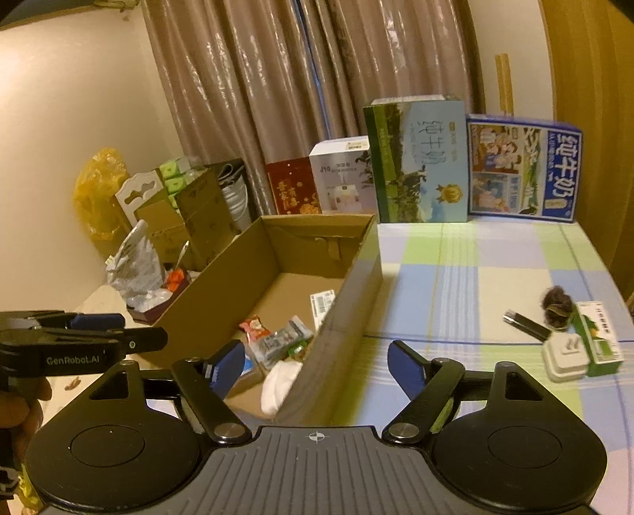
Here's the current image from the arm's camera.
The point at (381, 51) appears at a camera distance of 109.9 centimetres.
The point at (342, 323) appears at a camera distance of 32.6 centimetres.
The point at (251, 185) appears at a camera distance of 170.8 centimetres.
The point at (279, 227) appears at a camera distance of 52.2 centimetres.
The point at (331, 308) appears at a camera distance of 29.1 centimetres.
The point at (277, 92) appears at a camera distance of 138.7 centimetres.
